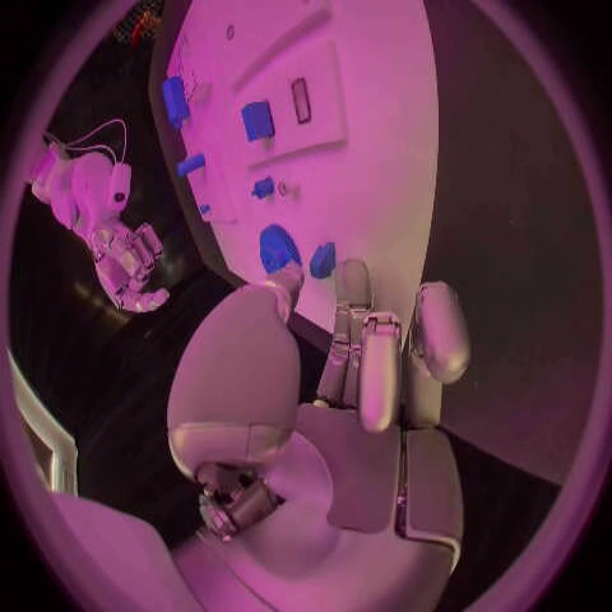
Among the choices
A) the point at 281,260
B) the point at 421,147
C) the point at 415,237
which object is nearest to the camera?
the point at 421,147

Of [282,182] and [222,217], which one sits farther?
[222,217]

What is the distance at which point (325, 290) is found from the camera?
0.19m

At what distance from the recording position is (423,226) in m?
0.09

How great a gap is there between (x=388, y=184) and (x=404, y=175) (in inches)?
0.46

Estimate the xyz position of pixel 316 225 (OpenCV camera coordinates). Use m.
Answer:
(0.007, -0.057, 0.145)

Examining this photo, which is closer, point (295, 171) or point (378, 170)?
point (378, 170)

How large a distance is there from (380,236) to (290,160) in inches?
3.39

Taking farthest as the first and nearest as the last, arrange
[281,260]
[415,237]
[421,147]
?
[281,260] > [415,237] > [421,147]

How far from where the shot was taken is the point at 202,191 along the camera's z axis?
0.23 metres

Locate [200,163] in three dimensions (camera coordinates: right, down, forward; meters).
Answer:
(-0.145, -0.153, 0.175)

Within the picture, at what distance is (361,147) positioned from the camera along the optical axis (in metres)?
0.08

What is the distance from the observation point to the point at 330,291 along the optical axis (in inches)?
7.20

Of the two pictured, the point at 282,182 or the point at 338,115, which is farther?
the point at 282,182

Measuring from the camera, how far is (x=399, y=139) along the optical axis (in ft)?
0.22

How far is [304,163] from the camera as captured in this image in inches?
4.55

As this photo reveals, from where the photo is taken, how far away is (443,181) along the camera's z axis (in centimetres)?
7.0

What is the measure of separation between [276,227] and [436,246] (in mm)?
149

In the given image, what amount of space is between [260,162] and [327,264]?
0.327ft

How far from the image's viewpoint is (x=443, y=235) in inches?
3.42

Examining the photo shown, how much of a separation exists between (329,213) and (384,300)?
0.07 metres

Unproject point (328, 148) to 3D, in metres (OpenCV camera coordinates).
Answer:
(0.013, -0.084, 0.096)
